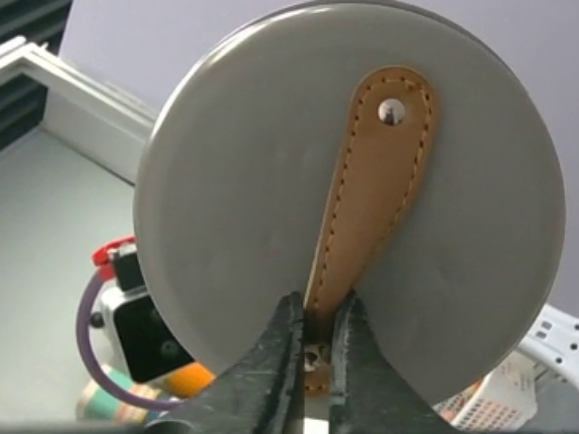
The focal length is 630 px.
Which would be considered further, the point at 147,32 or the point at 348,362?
the point at 147,32

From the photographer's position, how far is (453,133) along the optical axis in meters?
0.13

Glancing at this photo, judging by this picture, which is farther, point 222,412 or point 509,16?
point 509,16

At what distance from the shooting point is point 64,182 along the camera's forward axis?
11.553ft

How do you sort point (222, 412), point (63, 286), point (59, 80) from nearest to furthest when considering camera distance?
point (222, 412)
point (59, 80)
point (63, 286)

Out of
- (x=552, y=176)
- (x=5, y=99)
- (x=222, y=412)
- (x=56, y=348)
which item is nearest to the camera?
(x=222, y=412)

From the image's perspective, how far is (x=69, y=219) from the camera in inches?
132.66

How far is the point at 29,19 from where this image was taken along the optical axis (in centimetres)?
316.1

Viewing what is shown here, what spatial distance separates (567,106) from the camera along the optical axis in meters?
0.70

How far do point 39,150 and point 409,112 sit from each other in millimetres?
3794

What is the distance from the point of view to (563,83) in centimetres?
69.2

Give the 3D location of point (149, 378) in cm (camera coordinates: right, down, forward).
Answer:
(-6.5, 7.6, 29.8)

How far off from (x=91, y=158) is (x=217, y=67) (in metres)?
3.80

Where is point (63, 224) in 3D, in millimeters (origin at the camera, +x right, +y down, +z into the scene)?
(-1158, 38, 3338)

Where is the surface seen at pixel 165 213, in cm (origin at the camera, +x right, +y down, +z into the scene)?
(-3.0, -0.1, 15.5)

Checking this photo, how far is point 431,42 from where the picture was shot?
0.13 m

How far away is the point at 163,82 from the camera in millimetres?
887

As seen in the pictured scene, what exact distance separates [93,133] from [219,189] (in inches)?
146.76

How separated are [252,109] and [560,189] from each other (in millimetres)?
70

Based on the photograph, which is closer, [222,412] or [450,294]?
[222,412]

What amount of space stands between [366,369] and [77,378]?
2.96m

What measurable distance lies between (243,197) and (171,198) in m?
0.02

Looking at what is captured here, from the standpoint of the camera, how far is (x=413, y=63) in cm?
13.2
